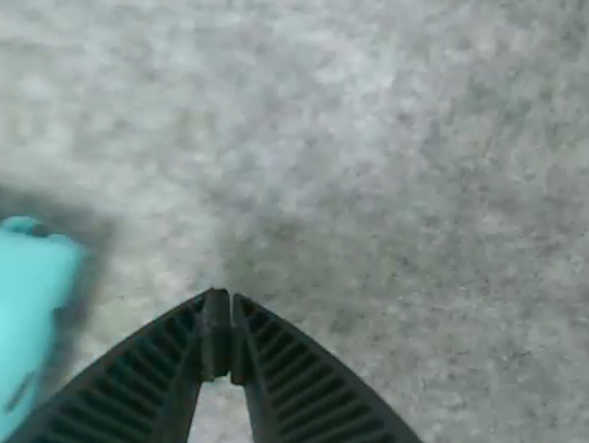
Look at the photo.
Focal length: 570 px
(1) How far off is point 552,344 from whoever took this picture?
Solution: 14.5 centimeters
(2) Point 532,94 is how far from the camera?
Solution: 13.1 centimeters
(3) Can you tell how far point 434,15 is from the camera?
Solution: 12.4 centimeters
